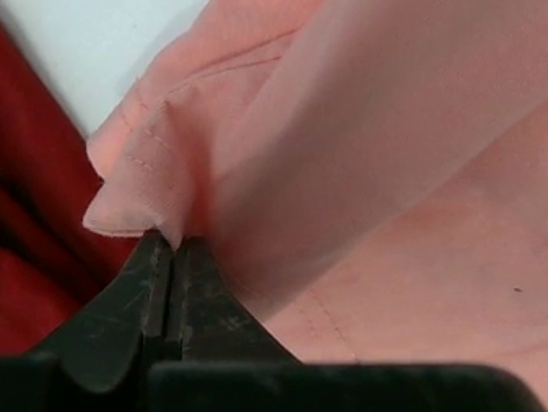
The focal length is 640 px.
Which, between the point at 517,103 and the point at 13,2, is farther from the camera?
the point at 13,2

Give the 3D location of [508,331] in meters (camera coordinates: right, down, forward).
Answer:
(0.050, 0.027, 0.144)

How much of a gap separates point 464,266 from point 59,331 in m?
0.09

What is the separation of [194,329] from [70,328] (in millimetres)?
17

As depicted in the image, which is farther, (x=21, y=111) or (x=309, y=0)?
(x=21, y=111)

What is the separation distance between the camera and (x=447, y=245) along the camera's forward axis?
0.457 feet

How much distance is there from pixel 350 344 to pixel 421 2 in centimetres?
9.1

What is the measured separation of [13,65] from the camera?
7.17 inches

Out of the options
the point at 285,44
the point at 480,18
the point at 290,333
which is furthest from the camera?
the point at 290,333

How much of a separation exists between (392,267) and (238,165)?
1.68 inches

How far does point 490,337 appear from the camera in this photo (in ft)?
0.48

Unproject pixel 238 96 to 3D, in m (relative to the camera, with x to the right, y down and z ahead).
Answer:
(-0.008, -0.024, 0.137)

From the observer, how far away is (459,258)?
0.458ft

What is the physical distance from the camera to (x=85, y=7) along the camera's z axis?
0.556ft

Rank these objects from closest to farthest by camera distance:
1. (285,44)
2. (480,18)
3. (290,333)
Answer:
1. (480,18)
2. (285,44)
3. (290,333)

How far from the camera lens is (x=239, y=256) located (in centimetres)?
14.2

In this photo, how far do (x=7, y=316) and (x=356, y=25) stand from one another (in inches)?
6.06

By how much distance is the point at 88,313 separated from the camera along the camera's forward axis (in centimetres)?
9.2

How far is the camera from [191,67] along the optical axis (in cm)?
14.2

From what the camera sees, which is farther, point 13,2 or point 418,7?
point 13,2

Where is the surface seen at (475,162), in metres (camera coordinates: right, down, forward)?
(0.038, -0.009, 0.127)

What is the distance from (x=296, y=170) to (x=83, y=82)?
8.5cm

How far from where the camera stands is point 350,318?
16.3cm
